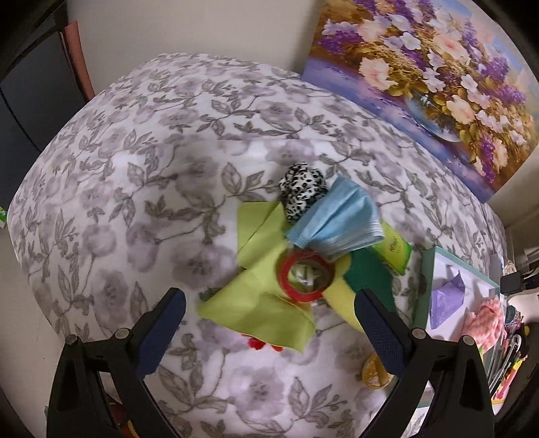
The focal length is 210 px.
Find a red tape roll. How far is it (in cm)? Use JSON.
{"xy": [302, 297], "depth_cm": 19.9}
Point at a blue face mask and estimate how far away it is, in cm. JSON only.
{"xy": [341, 224], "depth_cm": 19.1}
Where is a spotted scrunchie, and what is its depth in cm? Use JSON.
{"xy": [302, 186], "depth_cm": 22.1}
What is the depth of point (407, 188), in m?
0.296
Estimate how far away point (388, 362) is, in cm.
6.4
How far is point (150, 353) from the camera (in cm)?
6.3
